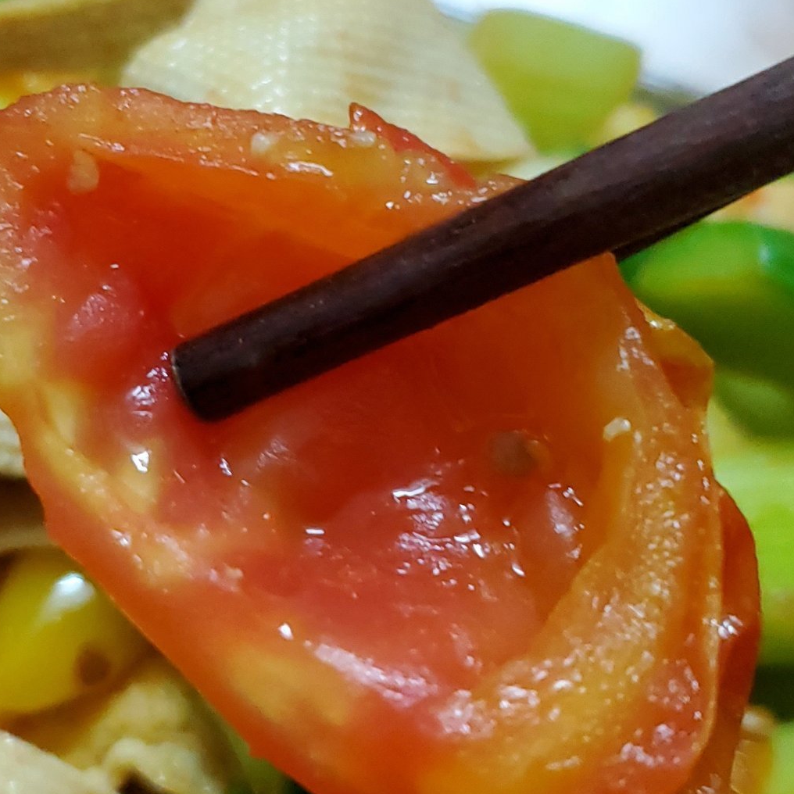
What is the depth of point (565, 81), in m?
0.231
